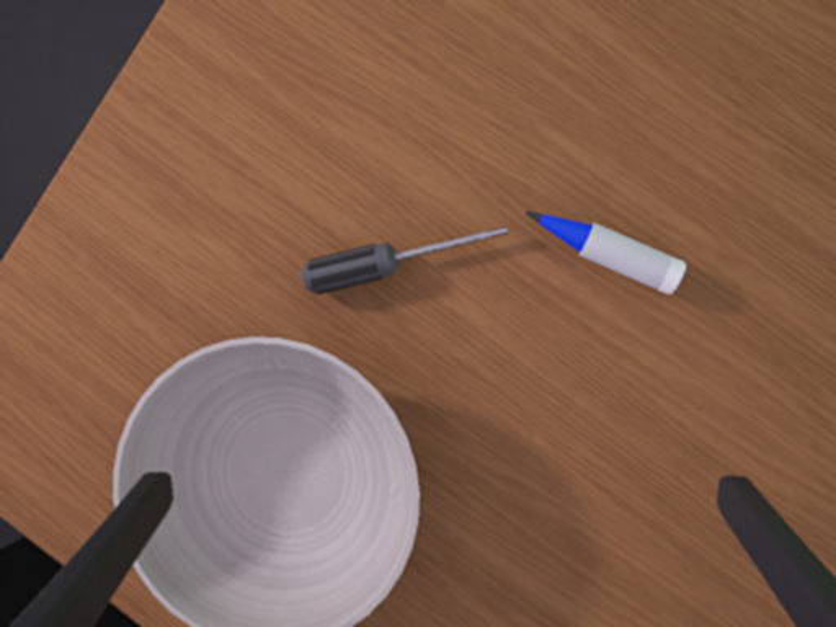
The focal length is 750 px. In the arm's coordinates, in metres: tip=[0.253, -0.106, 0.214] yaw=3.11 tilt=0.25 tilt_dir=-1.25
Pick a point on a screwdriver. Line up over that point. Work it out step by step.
Screwdriver: at (371, 263)
Where the gripper would land: (486, 345)
Error right in the picture ≈ -0.062 m
Error up in the picture ≈ 0.046 m
Picture right, in the arm's axes = (cos(yaw), sin(yaw)) = (cos(3.11), sin(3.11)) = (-1.000, 0.032)
Picture up, in the arm's axes = (-sin(yaw), cos(yaw)) = (-0.032, -1.000)
Move = error right × picture right + error up × picture up = -0.062 × (-1.000, 0.032) + 0.046 × (-0.032, -1.000) = (0.061, -0.048) m
Target = tip + move = (0.253, -0.106) + (0.061, -0.048) = (0.314, -0.154) m
Distance to move = √(0.061² + (-0.048)²) = 0.078 m
Lined up before the move (within 0.02 m)? 0.078 ≥ 0.02, so no
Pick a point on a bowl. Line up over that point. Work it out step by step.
Bowl: at (271, 487)
Where the gripper would land: (486, 345)
Error right in the picture ≈ -0.124 m
Error up in the picture ≈ -0.084 m
Picture right, in the arm's axes = (cos(yaw), sin(yaw)) = (cos(3.11), sin(3.11)) = (-1.000, 0.032)
Picture up, in the arm's axes = (-sin(yaw), cos(yaw)) = (-0.032, -1.000)
Move = error right × picture right + error up × picture up = -0.124 × (-1.000, 0.032) + (-0.084) × (-0.032, -1.000) = (0.127, 0.080) m
Target = tip + move = (0.253, -0.106) + (0.127, 0.080) = (0.380, -0.026) m
Distance to move = √(0.127² + 0.080²) = 0.150 m
Lined up before the move (within 0.02 m)? 0.150 ≥ 0.02, so no
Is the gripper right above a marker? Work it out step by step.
Marker: at (616, 252)
Where the gripper would land: (486, 345)
Error right in the picture ≈ 0.067 m
Error up in the picture ≈ 0.051 m
Picture right, in the arm's axes = (cos(yaw), sin(yaw)) = (cos(3.11), sin(3.11)) = (-1.000, 0.032)
Picture up, in the arm's axes = (-sin(yaw), cos(yaw)) = (-0.032, -1.000)
Move = error right × picture right + error up × picture up = 0.067 × (-1.000, 0.032) + 0.051 × (-0.032, -1.000) = (-0.069, -0.049) m
Target = tip + move = (0.253, -0.106) + (-0.069, -0.049) = (0.184, -0.155) m
Distance to move = √((-0.069)² + (-0.049)²) = 0.085 m
Lined up (within 0.02 m)? 0.085 ≥ 0.02, so no
